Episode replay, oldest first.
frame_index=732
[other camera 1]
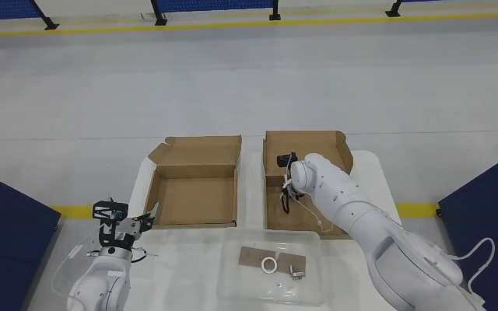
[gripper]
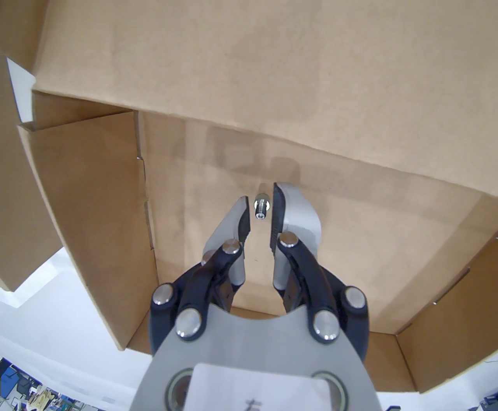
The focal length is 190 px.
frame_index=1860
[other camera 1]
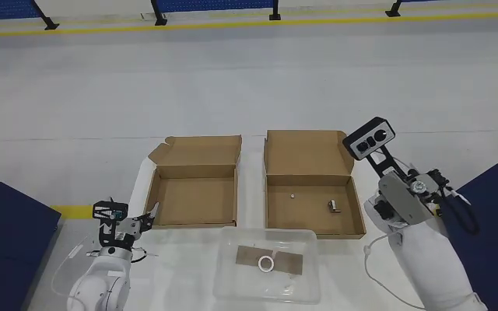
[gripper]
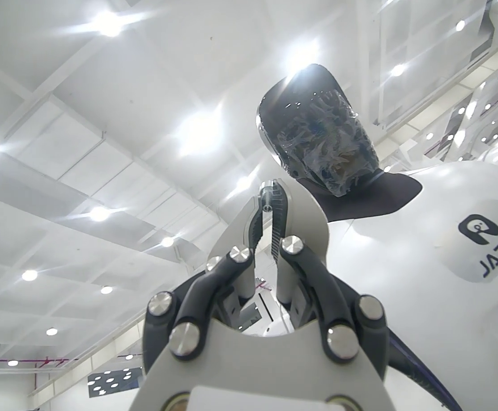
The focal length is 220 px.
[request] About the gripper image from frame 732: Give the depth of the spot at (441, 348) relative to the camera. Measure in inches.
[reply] ~6.8 in
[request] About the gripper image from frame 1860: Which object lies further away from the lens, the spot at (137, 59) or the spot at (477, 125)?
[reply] the spot at (477, 125)
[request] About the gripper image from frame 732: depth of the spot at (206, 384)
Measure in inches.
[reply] ~1.7 in
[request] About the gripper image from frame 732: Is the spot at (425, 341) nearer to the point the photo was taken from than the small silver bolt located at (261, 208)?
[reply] no
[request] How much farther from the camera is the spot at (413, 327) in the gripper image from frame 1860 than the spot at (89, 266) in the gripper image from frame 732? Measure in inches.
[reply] 4.2 in
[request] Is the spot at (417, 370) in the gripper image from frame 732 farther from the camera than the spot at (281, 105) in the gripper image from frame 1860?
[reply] no
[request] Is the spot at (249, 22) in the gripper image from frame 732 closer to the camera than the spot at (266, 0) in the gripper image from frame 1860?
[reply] yes
